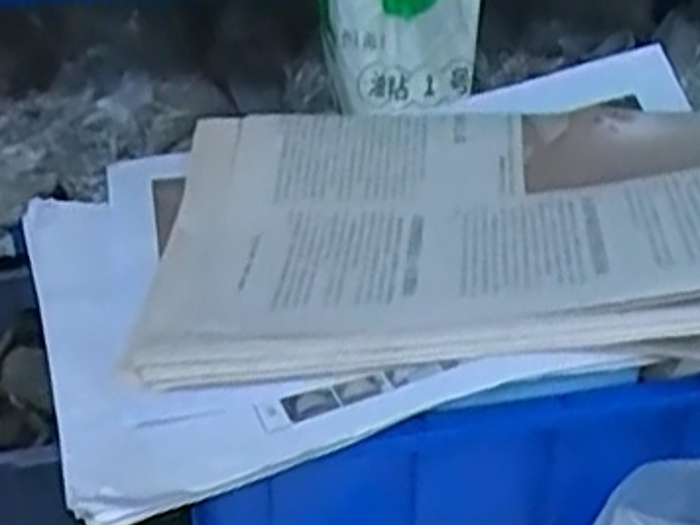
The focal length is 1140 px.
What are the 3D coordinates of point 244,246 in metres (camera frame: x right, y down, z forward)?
(-0.045, -0.007, 0.484)

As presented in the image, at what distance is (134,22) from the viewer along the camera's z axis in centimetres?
182.2

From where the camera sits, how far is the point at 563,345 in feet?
1.32

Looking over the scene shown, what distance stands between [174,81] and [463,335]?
153.3cm

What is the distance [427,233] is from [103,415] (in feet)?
0.52

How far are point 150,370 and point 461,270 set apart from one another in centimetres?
12.6

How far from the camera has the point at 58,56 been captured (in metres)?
1.90

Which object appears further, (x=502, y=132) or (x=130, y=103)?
(x=130, y=103)

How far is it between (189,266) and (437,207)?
11.1cm

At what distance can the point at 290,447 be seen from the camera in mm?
381

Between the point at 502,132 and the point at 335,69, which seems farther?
the point at 335,69

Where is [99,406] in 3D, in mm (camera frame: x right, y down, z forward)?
(-90, 51, 410)

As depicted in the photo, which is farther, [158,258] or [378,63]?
[378,63]

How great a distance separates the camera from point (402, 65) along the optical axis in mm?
1562

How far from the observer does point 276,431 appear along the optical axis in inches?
15.36

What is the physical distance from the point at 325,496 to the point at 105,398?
8.7cm

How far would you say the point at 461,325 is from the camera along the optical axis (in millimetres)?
419

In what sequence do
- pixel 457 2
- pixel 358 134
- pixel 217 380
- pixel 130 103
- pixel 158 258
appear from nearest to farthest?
pixel 217 380 → pixel 158 258 → pixel 358 134 → pixel 457 2 → pixel 130 103

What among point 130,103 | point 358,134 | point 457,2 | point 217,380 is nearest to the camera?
point 217,380

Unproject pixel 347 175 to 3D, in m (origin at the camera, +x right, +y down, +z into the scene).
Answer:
(-0.001, -0.039, 0.515)

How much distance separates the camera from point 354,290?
0.45 meters

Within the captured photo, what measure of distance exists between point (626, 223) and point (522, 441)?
3.93 inches

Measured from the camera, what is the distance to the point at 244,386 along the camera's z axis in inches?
16.36
